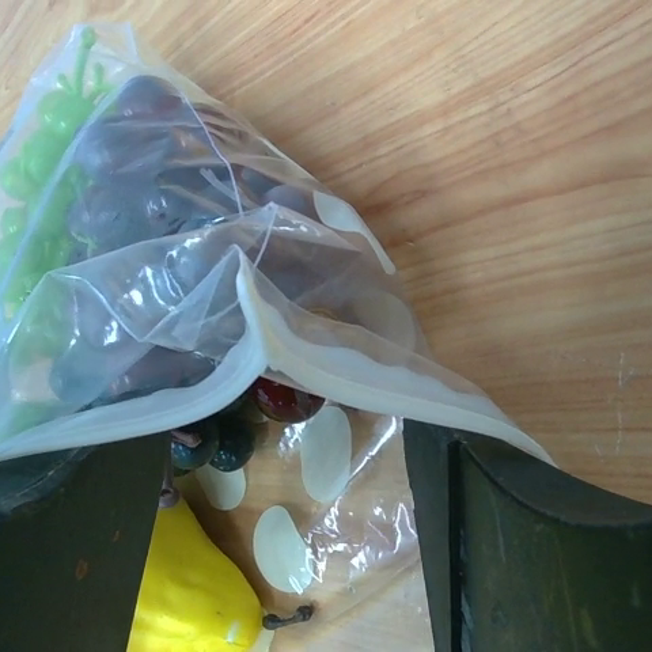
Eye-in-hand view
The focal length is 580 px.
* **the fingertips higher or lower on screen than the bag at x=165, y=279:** lower
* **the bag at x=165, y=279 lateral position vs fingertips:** left by 26 millimetres
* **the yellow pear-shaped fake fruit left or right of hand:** left
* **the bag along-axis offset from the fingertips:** 7 millimetres
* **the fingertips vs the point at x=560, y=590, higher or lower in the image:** higher
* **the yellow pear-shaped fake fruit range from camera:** 192 millimetres
